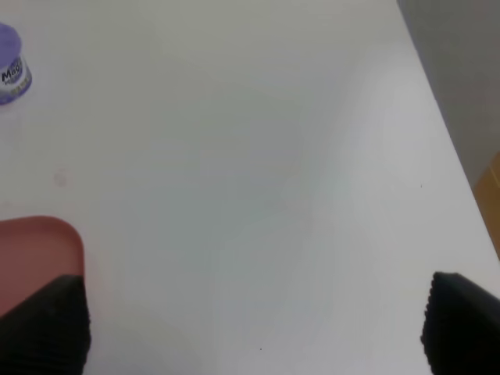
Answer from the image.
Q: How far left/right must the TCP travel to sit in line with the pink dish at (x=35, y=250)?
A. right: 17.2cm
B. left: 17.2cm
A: B
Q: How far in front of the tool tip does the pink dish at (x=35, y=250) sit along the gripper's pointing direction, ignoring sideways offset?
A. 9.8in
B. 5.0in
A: A
